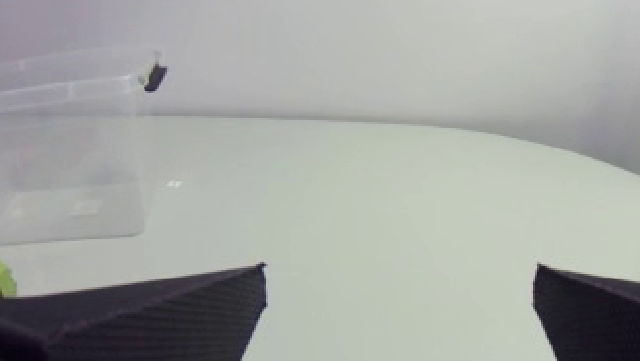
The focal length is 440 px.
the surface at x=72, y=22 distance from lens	76 cm
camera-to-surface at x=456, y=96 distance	77 cm
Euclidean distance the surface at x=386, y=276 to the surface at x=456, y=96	47 cm
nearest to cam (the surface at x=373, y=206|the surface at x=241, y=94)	the surface at x=373, y=206
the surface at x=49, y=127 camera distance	37 cm
